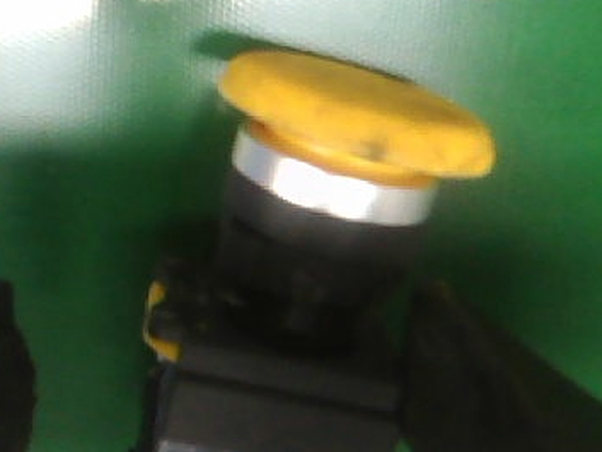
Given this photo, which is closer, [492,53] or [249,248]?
[249,248]

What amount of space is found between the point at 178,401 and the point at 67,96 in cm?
5.3

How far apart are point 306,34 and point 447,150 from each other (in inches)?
1.34

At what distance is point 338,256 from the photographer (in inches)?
4.36

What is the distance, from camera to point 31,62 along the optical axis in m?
0.128

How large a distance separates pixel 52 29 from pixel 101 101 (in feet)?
0.045

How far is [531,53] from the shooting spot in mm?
138

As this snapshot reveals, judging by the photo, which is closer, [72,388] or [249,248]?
[249,248]

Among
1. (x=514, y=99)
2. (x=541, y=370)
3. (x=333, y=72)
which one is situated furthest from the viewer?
(x=514, y=99)

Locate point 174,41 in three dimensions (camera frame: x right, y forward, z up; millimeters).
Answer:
(-20, 130, 29)

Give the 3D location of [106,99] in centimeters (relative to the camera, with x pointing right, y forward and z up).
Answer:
(-3.1, 13.2, 2.0)

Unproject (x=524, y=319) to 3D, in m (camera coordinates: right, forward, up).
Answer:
(0.039, 0.154, -0.016)

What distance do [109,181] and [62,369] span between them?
35 mm

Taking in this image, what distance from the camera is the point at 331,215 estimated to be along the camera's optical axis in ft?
0.358

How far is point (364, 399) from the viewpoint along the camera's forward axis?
11.3cm

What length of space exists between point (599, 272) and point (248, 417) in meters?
0.074

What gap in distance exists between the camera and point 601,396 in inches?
6.34

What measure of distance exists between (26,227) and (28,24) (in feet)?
0.111

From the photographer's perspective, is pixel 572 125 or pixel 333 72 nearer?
pixel 333 72

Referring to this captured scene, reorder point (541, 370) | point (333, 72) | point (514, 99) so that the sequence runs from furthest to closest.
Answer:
1. point (514, 99)
2. point (333, 72)
3. point (541, 370)

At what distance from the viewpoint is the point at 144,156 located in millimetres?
136

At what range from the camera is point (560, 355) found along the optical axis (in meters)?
0.157

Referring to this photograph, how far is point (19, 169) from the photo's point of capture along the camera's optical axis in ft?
0.439
